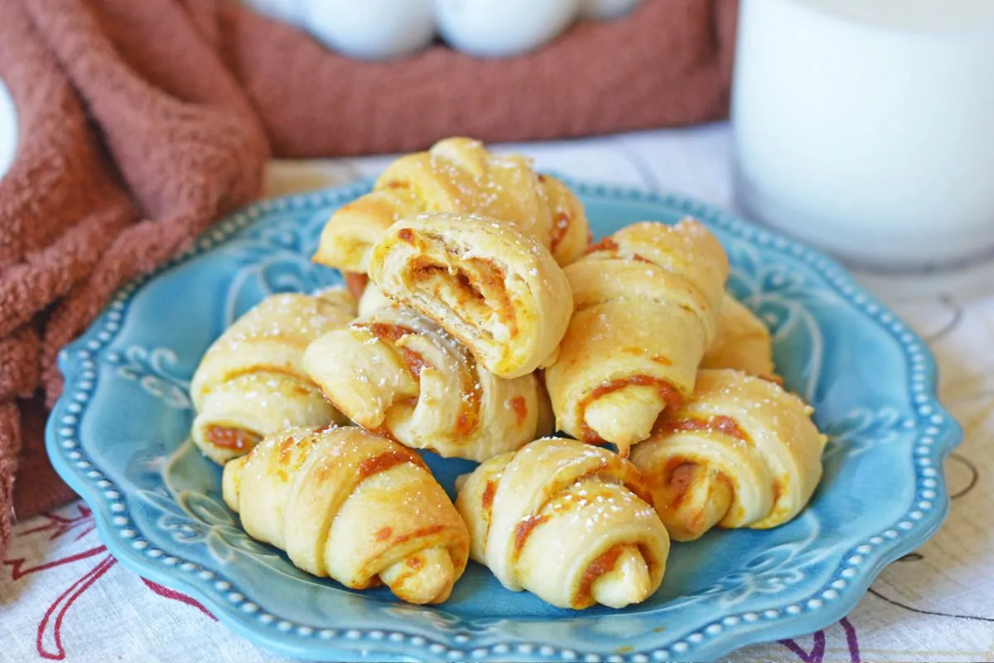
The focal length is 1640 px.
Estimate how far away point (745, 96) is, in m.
0.580
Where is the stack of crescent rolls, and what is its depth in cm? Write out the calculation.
Location: (499, 392)
Endpoints: (195, 382), (807, 407)
Size in pixels = sqrt((807 - 195)**2 + (407 - 382)**2) = 613 px
Real size ~ 16.4 cm
Distance = focal length * real size / size in pixels = 1640 * 16.4 / 613 = 43.9 cm
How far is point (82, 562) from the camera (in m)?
0.447
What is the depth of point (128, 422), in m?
0.466
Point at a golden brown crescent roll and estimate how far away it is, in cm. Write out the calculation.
Location: (457, 193)
Endpoints: (332, 215), (572, 195)
Size in pixels = sqrt((572 - 332)**2 + (215 - 195)**2) = 241 px
Real size ~ 7.0 cm
Distance = focal length * real size / size in pixels = 1640 * 7.0 / 241 = 47.6 cm
